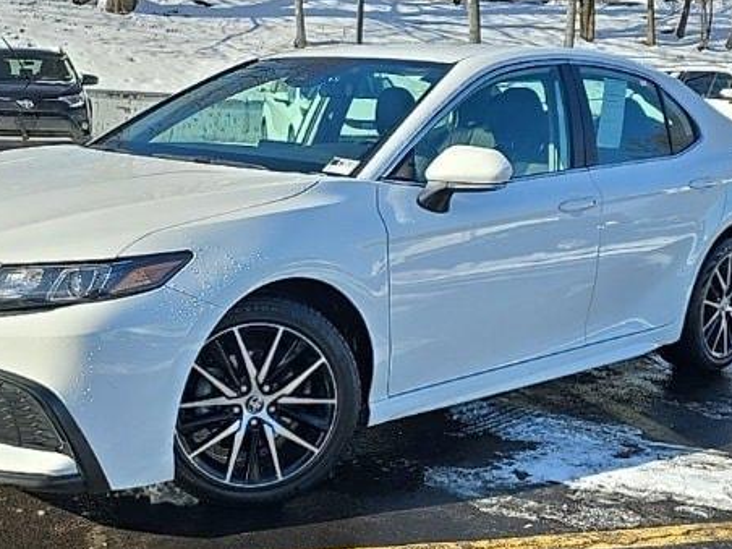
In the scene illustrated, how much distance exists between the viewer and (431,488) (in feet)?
14.0

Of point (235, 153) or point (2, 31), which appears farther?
point (2, 31)

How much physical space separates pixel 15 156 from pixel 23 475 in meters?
1.83

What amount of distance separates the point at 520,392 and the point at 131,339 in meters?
2.69

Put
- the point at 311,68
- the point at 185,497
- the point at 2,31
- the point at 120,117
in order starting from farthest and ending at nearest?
the point at 2,31 > the point at 120,117 > the point at 311,68 > the point at 185,497

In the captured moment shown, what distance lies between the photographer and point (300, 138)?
14.8ft

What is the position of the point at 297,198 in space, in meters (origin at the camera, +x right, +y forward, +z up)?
(-0.23, 3.92, 0.25)

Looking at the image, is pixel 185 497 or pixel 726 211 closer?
pixel 185 497

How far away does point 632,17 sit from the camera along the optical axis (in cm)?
4970

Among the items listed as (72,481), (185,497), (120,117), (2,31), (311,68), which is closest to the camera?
(72,481)

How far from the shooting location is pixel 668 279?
555 cm

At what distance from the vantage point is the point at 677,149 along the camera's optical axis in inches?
223

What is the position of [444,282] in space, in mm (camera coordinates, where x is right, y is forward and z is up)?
(282, 4292, -32)

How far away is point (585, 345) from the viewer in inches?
201

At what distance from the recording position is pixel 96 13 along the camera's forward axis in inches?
1347

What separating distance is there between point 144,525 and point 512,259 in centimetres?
173

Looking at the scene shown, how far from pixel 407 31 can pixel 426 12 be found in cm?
504

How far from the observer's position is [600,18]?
4837cm

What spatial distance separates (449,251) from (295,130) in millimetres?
785

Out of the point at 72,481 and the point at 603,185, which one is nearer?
the point at 72,481

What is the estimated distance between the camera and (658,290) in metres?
5.51

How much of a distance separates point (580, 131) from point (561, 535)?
1.91 meters

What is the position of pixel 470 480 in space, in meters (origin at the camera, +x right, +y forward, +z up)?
(0.39, 4.38, -0.77)
